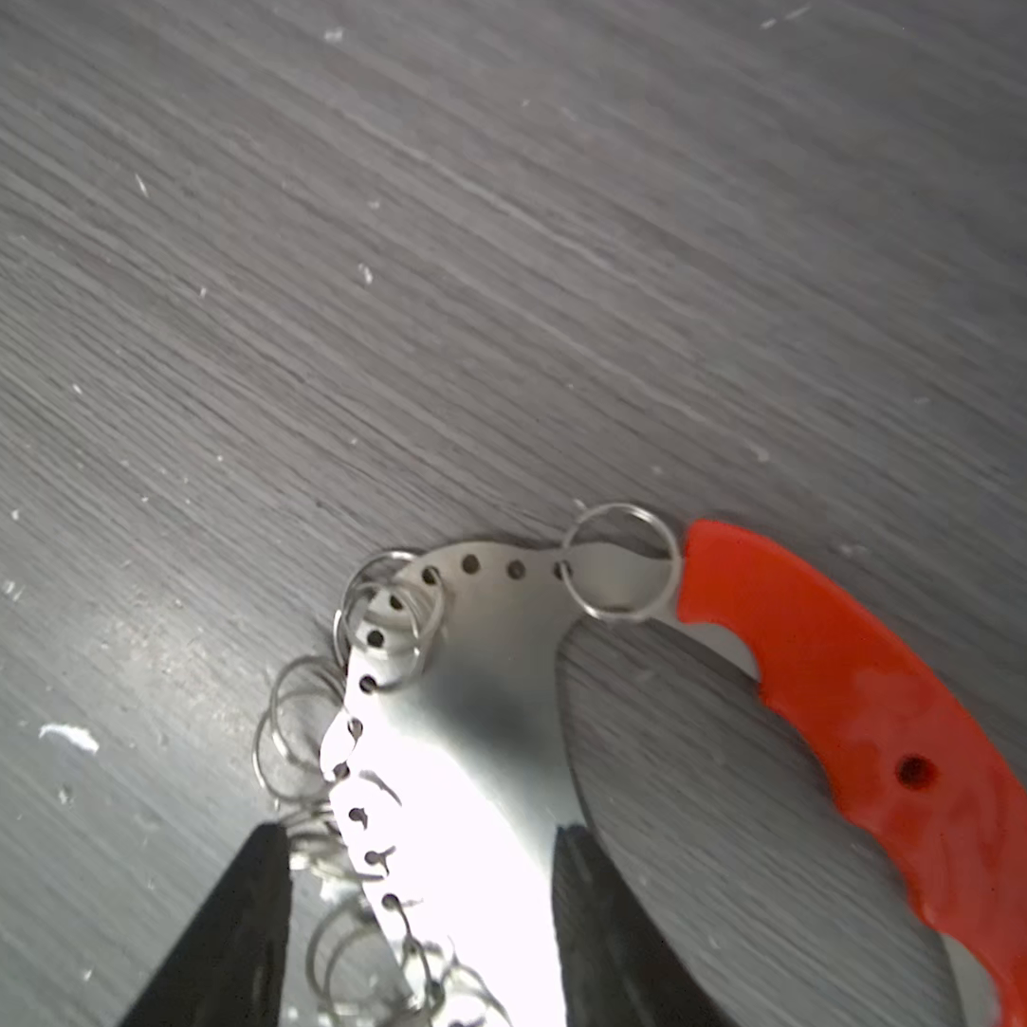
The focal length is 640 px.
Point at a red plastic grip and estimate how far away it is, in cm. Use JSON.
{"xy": [927, 787], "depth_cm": 12.0}
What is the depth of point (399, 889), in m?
0.138
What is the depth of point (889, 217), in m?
0.125
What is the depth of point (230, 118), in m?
0.147
